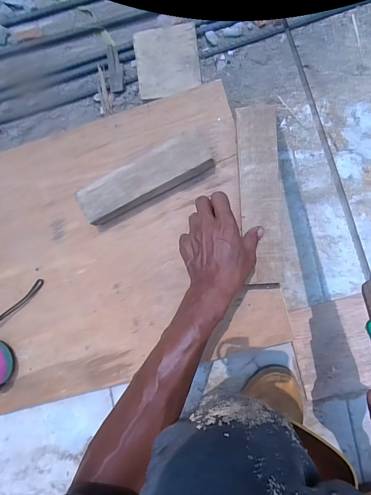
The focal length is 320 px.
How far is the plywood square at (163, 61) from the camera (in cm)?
52.9
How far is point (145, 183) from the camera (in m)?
0.445
